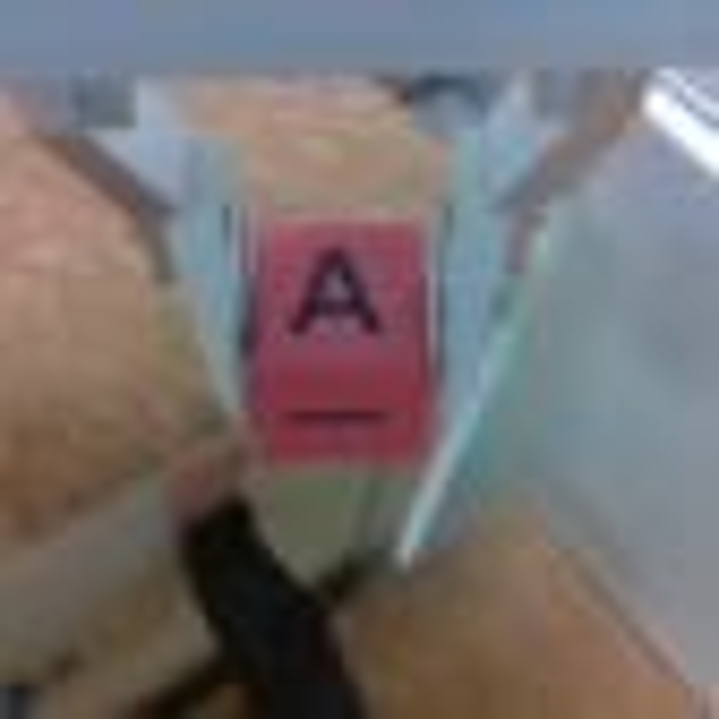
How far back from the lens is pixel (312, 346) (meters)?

0.171

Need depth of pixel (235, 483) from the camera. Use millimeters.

249

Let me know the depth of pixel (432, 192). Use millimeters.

257

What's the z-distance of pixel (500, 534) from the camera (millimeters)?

427

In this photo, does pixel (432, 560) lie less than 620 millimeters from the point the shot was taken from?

Yes

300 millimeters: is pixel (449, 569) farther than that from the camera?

Yes

